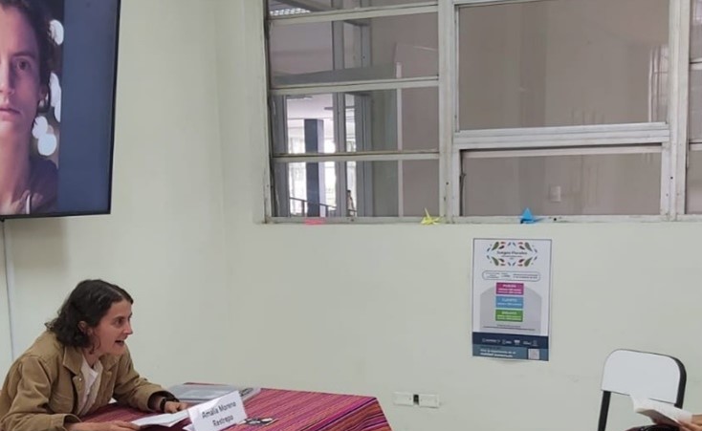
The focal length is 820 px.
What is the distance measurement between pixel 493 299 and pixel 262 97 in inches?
65.9

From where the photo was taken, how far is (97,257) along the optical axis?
12.3ft

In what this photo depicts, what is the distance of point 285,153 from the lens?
458cm

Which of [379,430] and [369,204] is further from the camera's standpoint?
[369,204]

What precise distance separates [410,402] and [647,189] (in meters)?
1.58

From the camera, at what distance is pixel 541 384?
3.83m

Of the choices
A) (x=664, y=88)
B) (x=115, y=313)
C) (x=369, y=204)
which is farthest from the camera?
(x=369, y=204)

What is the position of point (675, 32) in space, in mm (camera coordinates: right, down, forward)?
(1463, -819, 3647)

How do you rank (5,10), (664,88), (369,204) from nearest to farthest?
(5,10) → (664,88) → (369,204)

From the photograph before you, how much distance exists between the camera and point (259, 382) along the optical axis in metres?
4.51

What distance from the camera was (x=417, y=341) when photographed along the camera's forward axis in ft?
13.5

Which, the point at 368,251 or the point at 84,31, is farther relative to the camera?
the point at 368,251

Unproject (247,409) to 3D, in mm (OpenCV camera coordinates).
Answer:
(-343, 648, 2710)

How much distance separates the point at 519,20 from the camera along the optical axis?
404 centimetres

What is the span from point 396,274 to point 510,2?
146 centimetres

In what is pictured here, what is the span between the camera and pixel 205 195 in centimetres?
443

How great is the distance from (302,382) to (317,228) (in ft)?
2.75

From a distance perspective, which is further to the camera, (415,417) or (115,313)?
(415,417)

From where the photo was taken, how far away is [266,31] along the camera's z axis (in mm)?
4523

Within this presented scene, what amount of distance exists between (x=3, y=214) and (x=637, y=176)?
9.00 ft

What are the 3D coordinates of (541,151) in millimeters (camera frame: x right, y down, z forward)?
(930, -309, 3941)

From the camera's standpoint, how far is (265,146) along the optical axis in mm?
4509

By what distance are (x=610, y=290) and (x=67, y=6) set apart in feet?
8.64
